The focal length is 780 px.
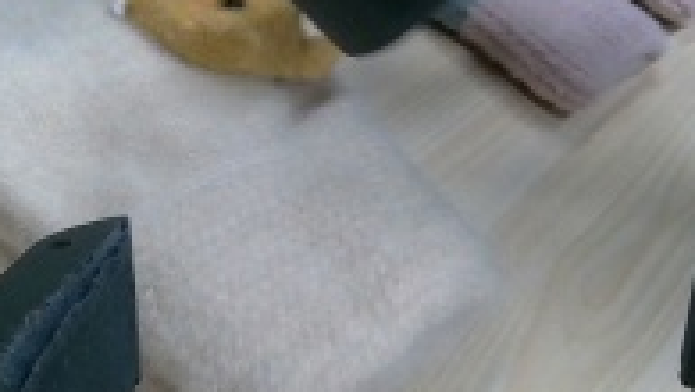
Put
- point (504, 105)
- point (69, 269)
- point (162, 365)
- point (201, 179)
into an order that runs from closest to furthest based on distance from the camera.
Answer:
point (69, 269), point (162, 365), point (201, 179), point (504, 105)

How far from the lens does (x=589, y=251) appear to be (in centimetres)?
23.1

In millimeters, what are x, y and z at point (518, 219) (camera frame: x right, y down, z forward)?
(51, 7, 230)

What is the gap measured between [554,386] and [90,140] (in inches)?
4.96

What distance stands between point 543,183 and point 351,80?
2.70 inches

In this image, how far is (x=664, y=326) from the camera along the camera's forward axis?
0.726 ft

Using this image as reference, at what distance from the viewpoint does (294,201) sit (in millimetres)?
156

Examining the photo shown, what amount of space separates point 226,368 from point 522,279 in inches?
4.31

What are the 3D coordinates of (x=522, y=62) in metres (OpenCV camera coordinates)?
(0.058, -0.045, 0.260)

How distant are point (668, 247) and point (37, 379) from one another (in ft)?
0.712

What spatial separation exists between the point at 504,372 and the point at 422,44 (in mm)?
124

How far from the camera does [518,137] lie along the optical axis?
25.4 centimetres

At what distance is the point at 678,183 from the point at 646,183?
1.4 centimetres

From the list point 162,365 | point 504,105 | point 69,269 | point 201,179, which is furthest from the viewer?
point 504,105

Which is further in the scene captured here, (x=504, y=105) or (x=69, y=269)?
(x=504, y=105)

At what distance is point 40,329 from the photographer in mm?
73

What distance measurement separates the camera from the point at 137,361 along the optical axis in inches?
3.85

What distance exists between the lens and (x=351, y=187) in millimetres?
163

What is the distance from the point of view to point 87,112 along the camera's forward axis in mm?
157

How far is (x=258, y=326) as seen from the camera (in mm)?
136

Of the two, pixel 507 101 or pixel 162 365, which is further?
pixel 507 101

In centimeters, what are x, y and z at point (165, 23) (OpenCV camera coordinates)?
(-3.8, -3.6, 16.2)
